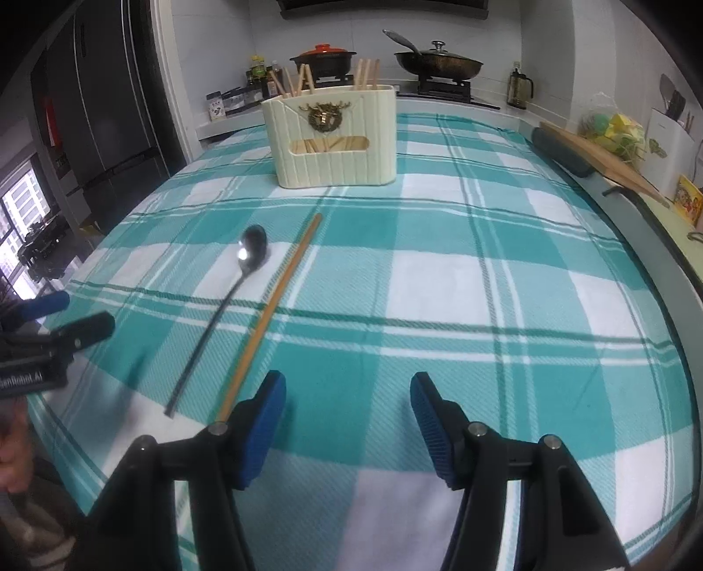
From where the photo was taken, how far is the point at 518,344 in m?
0.158

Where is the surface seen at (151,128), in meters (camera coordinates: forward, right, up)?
(0.613, -0.691, 0.623)

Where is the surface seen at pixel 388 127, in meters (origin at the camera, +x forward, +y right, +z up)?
(0.261, 0.048, 0.203)

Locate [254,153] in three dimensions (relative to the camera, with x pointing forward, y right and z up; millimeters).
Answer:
(474, -190, 310)

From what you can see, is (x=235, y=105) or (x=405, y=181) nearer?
(x=405, y=181)

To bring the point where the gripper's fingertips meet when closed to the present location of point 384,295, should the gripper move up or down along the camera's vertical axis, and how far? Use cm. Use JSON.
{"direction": "up", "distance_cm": 4.2}

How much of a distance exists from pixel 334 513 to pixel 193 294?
0.674 ft

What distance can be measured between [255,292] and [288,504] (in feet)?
0.511

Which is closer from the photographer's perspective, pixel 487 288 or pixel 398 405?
pixel 398 405

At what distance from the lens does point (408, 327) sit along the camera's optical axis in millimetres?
177

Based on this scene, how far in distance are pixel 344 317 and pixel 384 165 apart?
0.214 metres

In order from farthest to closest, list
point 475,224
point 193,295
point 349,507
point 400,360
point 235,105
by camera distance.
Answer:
point 235,105 → point 475,224 → point 193,295 → point 400,360 → point 349,507

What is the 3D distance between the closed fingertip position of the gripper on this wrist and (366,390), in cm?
2.7

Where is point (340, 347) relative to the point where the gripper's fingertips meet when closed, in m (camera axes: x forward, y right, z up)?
(0.042, -0.005, 0.009)

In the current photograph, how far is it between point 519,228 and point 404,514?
0.283 metres

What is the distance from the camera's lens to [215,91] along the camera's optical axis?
0.694 meters

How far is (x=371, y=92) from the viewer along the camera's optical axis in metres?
0.224

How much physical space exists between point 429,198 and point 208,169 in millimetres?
449

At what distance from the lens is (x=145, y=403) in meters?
0.146

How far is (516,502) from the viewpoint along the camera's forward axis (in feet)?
0.303

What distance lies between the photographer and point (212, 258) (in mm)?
247

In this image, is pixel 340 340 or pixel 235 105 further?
pixel 235 105

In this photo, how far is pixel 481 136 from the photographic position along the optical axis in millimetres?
487

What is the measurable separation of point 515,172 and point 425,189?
8.04 inches

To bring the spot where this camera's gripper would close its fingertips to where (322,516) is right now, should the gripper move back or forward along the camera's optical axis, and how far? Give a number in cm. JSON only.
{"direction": "back", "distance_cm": 2.5}

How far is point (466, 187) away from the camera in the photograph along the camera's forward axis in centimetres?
30.4

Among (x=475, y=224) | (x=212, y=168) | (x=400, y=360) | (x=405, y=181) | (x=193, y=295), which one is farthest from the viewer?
(x=212, y=168)
